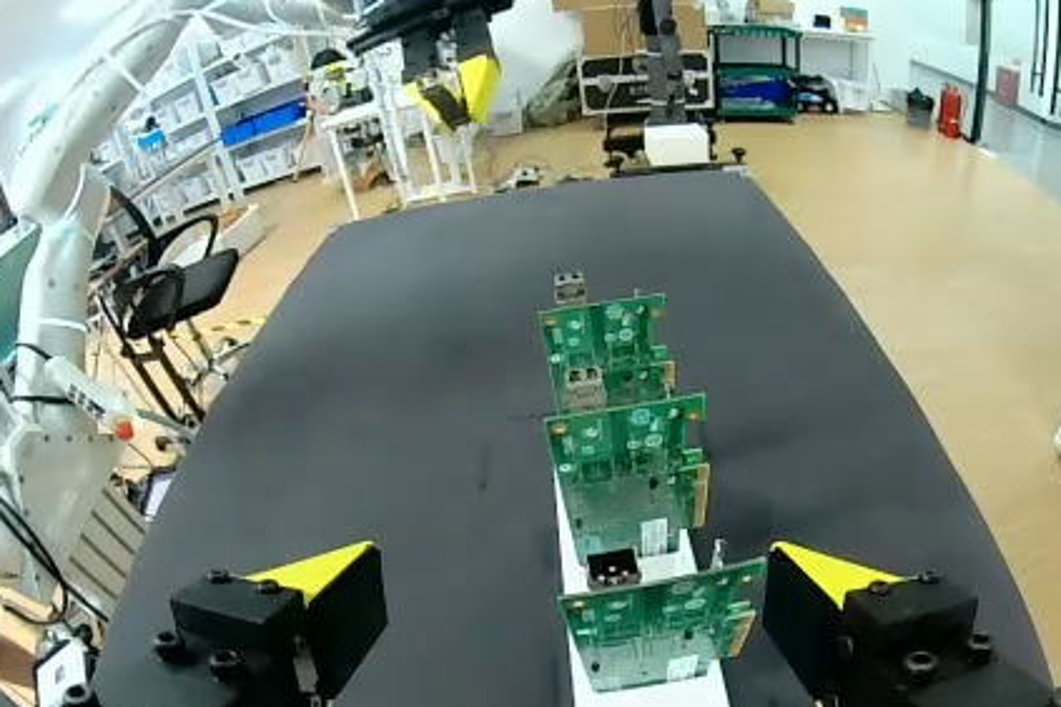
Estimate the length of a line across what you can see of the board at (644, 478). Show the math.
True size ≈ 6.8 cm
Endpoints: (562, 492), (708, 468)
Size in pixels = √((708 − 562)² + (492 − 468)²) = 148 px
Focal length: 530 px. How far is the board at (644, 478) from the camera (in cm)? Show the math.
Depth = focal length × true size / size in pixels = 530 × 6.8 / 148 = 24.4 cm
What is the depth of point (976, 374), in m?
1.374
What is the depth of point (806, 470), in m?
0.344
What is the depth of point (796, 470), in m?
0.346
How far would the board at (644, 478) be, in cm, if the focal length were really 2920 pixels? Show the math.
Depth = focal length × true size / size in pixels = 2920 × 6.8 / 148 = 134.2 cm
